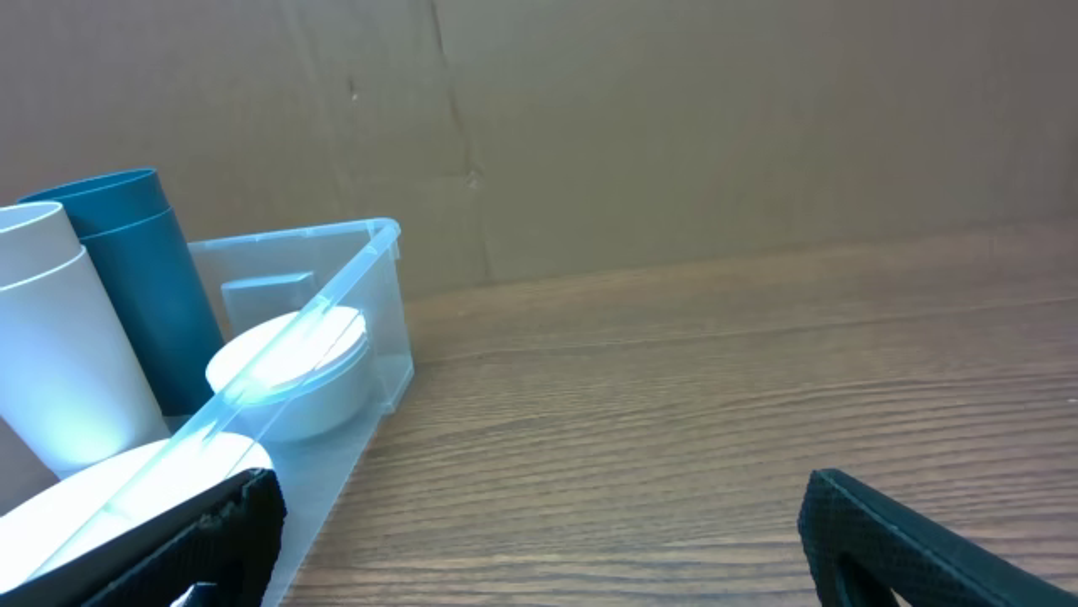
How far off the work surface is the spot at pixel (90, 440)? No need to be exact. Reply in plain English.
It's 5 cm up.
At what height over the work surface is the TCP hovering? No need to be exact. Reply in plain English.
The tips are 18 cm up.
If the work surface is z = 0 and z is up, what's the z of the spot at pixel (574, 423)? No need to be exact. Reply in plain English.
It's 0 cm up.
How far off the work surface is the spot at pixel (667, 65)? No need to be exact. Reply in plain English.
Its height is 21 cm.
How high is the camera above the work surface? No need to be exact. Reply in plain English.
The camera is at 26 cm.
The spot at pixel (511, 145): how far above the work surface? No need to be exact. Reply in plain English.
It's 15 cm up.
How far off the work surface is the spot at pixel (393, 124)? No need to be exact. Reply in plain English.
Its height is 19 cm.
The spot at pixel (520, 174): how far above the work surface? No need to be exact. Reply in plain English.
It's 12 cm up.
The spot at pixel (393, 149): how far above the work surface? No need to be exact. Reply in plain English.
Its height is 17 cm.
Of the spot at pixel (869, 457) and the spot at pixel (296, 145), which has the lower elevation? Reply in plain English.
It's the spot at pixel (869, 457).
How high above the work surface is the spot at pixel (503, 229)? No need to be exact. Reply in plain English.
It's 6 cm up.
